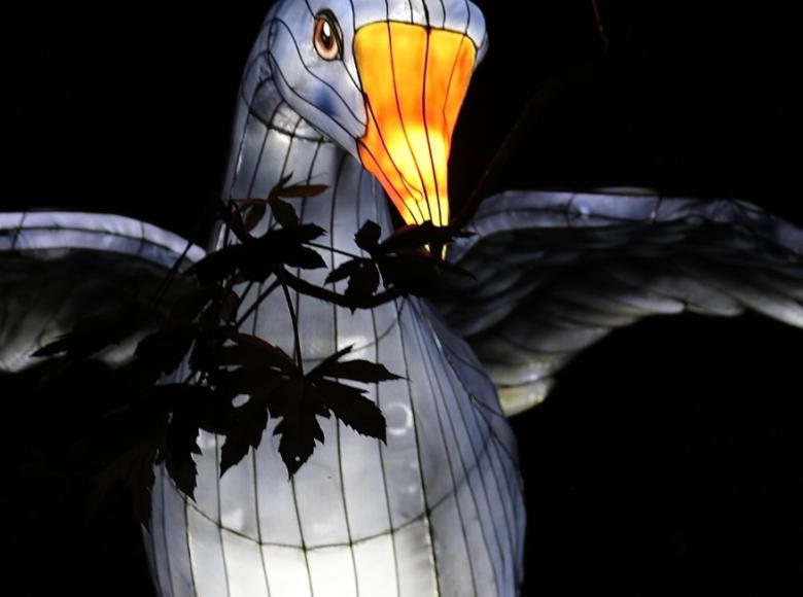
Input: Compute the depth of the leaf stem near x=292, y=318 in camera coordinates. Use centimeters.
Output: Depth: 166.0 cm.
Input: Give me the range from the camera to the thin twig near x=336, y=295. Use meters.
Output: 1.663 m.
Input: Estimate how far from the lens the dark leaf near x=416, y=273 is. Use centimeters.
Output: Roughly 163.8 cm.
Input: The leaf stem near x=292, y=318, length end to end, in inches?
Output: 3.7 in.
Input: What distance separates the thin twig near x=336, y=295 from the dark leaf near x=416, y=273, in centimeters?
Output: My estimate is 7.8 cm.
